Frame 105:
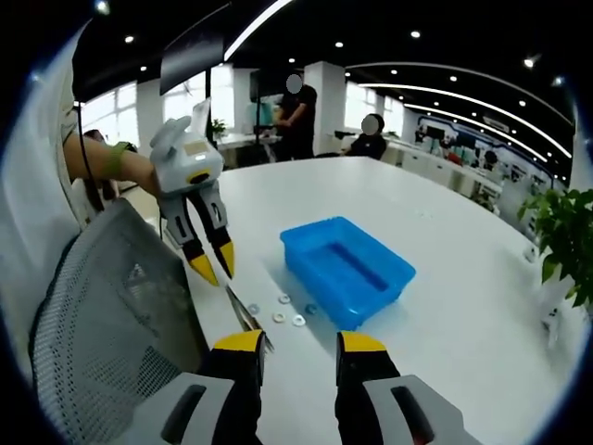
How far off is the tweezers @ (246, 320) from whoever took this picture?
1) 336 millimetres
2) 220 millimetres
2)
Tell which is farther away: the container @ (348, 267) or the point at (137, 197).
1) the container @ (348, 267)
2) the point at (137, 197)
2)
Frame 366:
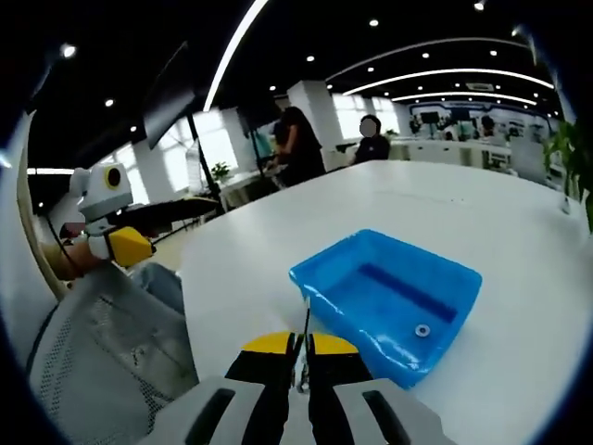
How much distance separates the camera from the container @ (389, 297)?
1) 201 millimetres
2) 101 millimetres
1)
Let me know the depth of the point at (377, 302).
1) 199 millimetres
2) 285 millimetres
1)
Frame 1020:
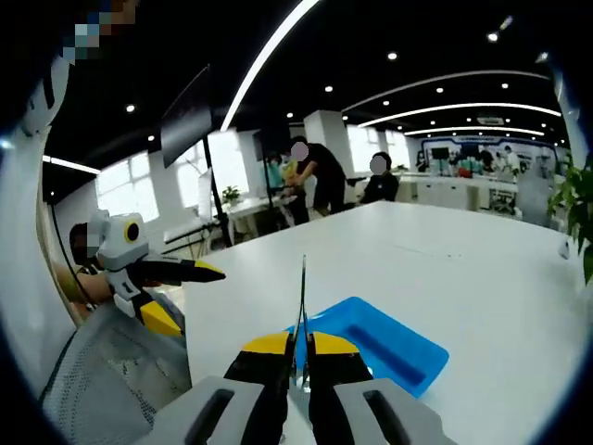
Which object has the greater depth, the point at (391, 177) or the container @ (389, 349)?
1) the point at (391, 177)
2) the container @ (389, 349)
1)
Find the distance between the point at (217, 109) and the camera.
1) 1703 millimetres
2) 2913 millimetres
2)
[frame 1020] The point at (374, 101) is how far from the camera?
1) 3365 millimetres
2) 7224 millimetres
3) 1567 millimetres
1)
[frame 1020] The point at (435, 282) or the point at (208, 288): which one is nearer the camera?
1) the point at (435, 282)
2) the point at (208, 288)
1)
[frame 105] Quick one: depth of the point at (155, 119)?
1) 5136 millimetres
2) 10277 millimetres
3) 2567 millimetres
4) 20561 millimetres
3)
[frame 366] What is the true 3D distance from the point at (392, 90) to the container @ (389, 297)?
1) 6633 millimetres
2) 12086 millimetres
1)
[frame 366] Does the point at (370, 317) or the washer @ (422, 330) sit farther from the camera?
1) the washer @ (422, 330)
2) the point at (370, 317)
2)
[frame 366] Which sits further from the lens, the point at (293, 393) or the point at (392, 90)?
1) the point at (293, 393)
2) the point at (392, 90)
2)
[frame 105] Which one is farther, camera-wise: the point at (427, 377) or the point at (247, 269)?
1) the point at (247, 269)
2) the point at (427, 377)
1)
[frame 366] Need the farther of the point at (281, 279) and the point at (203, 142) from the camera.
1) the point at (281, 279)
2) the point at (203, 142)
2)
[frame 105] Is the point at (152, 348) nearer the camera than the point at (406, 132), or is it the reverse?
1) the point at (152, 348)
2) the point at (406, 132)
1)
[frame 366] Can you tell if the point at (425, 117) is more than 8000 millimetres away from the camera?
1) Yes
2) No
2)
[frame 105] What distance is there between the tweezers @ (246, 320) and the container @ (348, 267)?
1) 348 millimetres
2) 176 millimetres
2)
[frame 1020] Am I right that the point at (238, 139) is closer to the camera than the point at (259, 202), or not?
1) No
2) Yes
1)
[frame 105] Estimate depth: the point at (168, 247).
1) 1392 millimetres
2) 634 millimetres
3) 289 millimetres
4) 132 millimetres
3)
